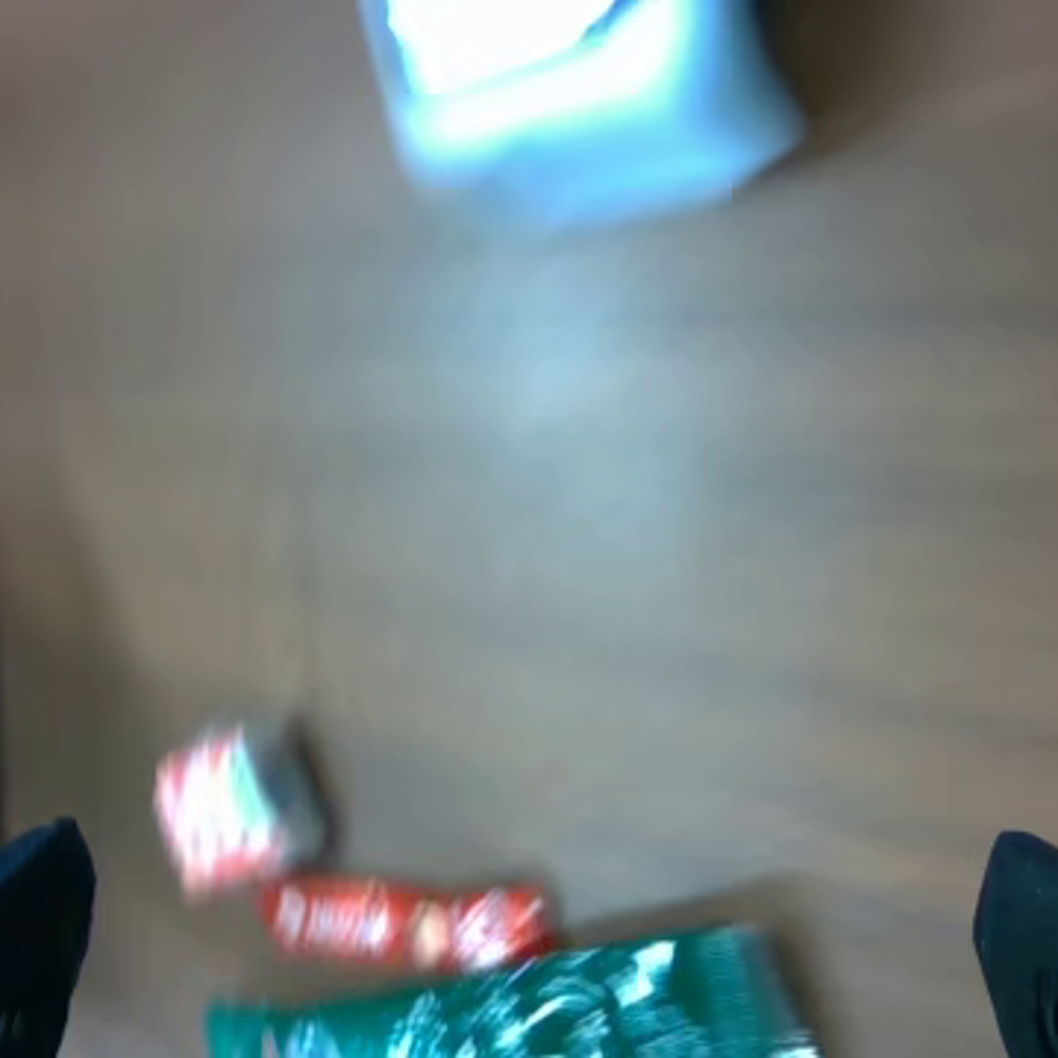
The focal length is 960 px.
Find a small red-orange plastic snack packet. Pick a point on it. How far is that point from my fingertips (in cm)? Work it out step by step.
Where the fingertips would meet: at (533, 875), depth ≈ 9.5 cm
Small red-orange plastic snack packet: at (357, 921), depth ≈ 39.8 cm
Forward = object depth - fingertip depth = 39.8 - 9.5 = 30.3 cm
Right of the fingertips ≈ -7.4 cm
Down from the fingertips ≈ 13.1 cm
Straight-line distance = √(forward² + right² + down²) = √(30.3² + (-7.4)² + 13.1²) = 33.8 cm
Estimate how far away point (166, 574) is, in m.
0.47
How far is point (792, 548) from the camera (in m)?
0.28
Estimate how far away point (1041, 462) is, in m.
0.24
